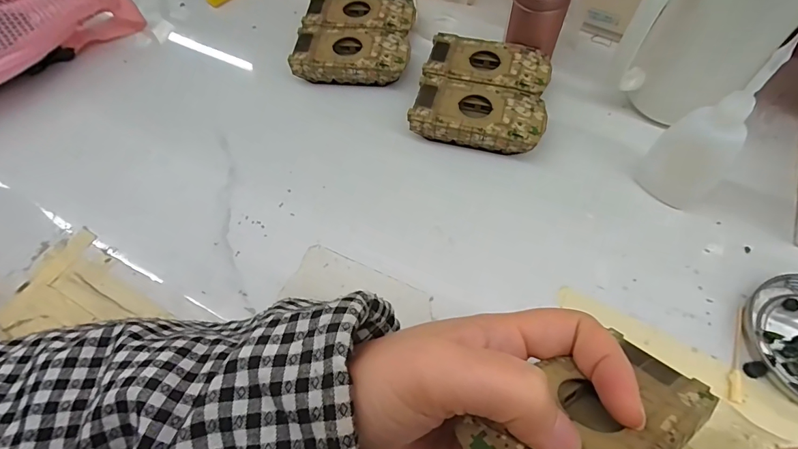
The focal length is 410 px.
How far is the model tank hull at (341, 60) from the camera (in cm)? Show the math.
Edges: (289, 55), (409, 59)
Actual size: about 10.2 cm
Apparent size = sqrt((409 - 289)^2 + (59 - 55)^2) = 120 px
Depth = focal length * actual size / apparent size = 410 * 10.2 / 120 = 34.9 cm
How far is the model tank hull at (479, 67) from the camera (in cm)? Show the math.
Edges: (430, 51), (551, 75)
Actual size: about 10.1 cm
Apparent size = sqrt((551 - 430)^2 + (75 - 51)^2) = 123 px
Depth = focal length * actual size / apparent size = 410 * 10.1 / 123 = 33.7 cm
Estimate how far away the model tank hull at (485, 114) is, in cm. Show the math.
Edges: (414, 103), (545, 129)
Actual size: about 10.2 cm
Apparent size = sqrt((545 - 414)^2 + (129 - 103)^2) = 134 px
Depth = focal length * actual size / apparent size = 410 * 10.2 / 134 = 31.2 cm
